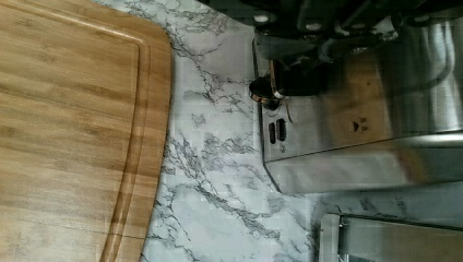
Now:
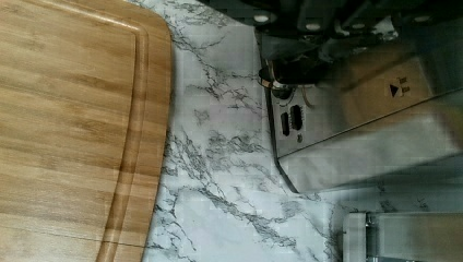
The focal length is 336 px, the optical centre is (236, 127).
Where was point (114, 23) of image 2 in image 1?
[118, 35]
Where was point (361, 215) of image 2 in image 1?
[336, 217]
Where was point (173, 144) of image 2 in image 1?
[171, 146]
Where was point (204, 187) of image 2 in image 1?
[199, 185]
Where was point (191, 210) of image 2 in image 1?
[187, 205]
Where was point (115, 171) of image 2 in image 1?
[119, 173]
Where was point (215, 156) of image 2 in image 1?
[210, 157]
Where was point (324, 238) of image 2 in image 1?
[306, 231]
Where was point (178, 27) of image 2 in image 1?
[178, 35]
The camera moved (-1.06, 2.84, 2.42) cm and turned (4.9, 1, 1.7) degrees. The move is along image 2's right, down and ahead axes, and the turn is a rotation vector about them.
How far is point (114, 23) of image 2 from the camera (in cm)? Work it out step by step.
In image 1: (118, 35)
Lens distortion: small
Without the rotation = (118, 35) rotated by (-4.9, -1, -1.7) degrees = (111, 68)
Shift in y = 68 - 23 = 45 px
Pixels from centre = 68 - 127 = -59 px
Depth = (focal length · move down - pixels from centre · move ahead) / shift = (336 · 2.84 - (-59) · 2.42) / 45 = (954.24 - (-142.78)) / 45 = 1097.02 / 45 = 24.4 cm
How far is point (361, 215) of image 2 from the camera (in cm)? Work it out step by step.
In image 1: (336, 217)
Lens distortion: small
Without the rotation = (336, 217) rotated by (-4.9, -1, -1.7) degrees = (335, 245)
Shift in y = 245 - 215 = 30 px
Pixels from centre = 245 - 127 = 118 px
Depth = (focal length · move down - pixels from centre · move ahead) / shift = (336 · 2.84 - 118 · 2.42) / 30 = (954.24 - 285.56) / 30 = 668.68 / 30 = 22.3 cm
